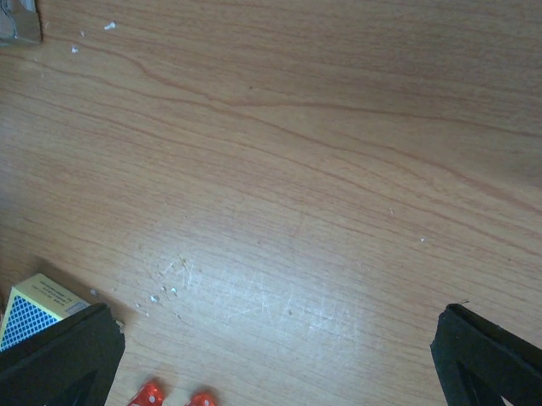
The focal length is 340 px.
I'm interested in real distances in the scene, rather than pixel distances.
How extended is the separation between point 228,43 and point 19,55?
0.123 meters

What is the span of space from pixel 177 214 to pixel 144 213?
20 mm

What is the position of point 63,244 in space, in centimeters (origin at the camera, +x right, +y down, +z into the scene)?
(-12.8, 2.5, 20.4)

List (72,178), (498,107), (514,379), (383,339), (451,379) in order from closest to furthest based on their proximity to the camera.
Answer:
1. (514,379)
2. (451,379)
3. (498,107)
4. (383,339)
5. (72,178)

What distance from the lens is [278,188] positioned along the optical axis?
0.548 ft

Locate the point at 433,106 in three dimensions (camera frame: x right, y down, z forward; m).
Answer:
(0.070, -0.042, 0.144)

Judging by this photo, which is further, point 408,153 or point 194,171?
point 194,171

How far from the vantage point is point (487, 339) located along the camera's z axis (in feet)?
0.227

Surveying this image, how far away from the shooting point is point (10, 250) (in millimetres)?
215

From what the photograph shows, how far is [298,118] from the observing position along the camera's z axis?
15.8cm

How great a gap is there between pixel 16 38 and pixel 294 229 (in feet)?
0.556

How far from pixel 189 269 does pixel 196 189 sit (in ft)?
0.150

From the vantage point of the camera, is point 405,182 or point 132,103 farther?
point 132,103

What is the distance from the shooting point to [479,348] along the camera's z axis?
0.072 metres

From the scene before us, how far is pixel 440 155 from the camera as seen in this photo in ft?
0.483

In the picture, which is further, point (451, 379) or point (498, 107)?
point (498, 107)

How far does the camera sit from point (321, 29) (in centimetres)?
14.8

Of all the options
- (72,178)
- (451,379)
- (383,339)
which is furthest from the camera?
(72,178)

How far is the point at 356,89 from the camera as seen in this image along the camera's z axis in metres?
0.150

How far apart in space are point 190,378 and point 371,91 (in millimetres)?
191

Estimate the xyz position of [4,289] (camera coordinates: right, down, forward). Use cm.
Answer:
(-17.9, 5.8, 22.3)

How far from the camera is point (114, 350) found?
0.297 feet

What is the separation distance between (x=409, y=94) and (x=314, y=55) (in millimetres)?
46
